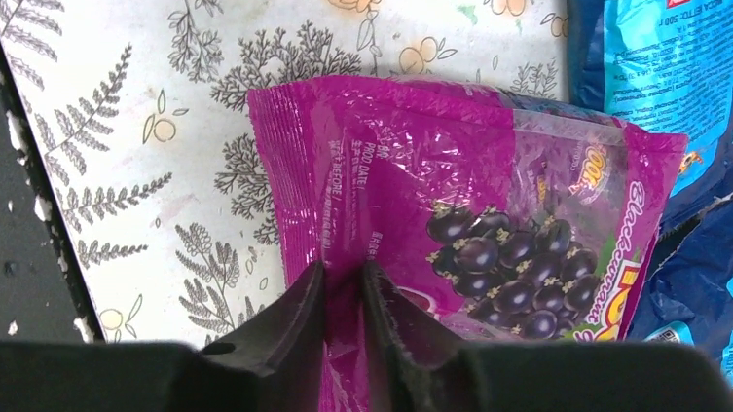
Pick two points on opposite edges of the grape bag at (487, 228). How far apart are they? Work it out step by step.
Actual size ≈ 14.5 cm
Opposite edges: (285, 273), (669, 189)
Size in the image = sqrt((669 - 285)^2 + (273 - 189)^2) = 393 px
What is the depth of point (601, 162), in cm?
14.5
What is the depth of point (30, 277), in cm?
14.1
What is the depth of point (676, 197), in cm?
23.1
